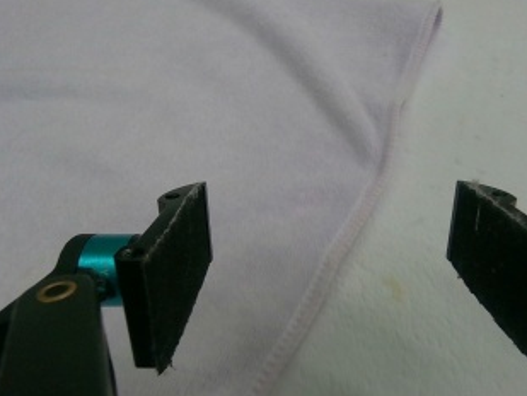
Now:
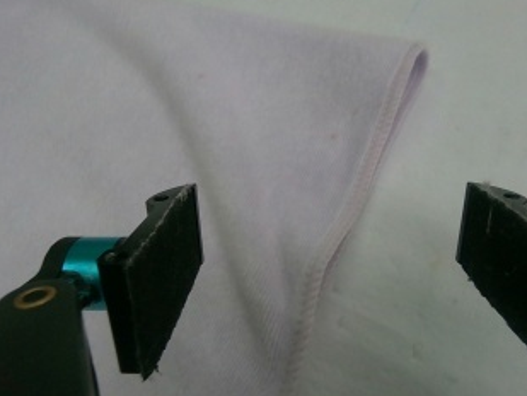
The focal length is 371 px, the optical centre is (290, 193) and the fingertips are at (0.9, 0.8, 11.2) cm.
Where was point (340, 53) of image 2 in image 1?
[383, 8]
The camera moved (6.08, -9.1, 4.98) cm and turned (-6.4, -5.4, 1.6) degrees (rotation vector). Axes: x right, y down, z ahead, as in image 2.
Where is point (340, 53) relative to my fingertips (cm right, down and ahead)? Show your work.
In image 1: (383, 8)
Lens distortion: small
Corrected for the turn = (383, 8) rotated by (6.4, 5.4, -1.6) degrees = (423, -57)
Disparity in y = -57 − 53 = -110 px
Pixels from centre = -57 − 193 = -250 px
Depth = (focal length × move down − pixels from centre × move ahead) ÷ disparity = (371 × (-9.1) − (-250) × 4.98) ÷ (-110) = (-3376.1 − (-1245)) ÷ (-110) = -2131.1 ÷ (-110) = 19.4 cm
Right of the camera = (x − centre x) × depth ÷ focal length = (340 − 290) × 19.4 ÷ 371 = 2.6 cm
Down from the camera = (y − centre y) × depth ÷ focal length = (53 − 193) × 19.4 ÷ 371 = -7.3 cm
From the fingertips = (right, down, depth) − fingertips = (2.6, -7.3, 19.4) − (0.9, 0.8, 11.2) = (1.7, -8.1, 8.2) cm
Between the fingers? no
